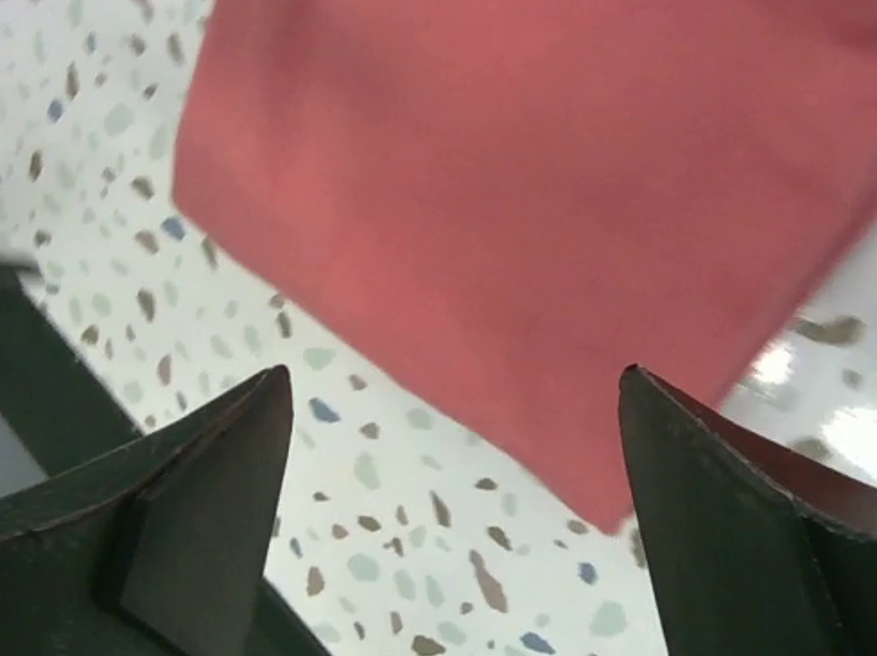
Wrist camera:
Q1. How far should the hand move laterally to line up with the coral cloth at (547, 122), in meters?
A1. 0.032 m to the right.

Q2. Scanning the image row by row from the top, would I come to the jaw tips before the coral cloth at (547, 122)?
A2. No.

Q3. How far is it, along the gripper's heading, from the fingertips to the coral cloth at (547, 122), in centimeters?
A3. I'd say 12.5 cm.

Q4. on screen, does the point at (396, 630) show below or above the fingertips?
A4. In the image, the point at (396, 630) is below the fingertips.

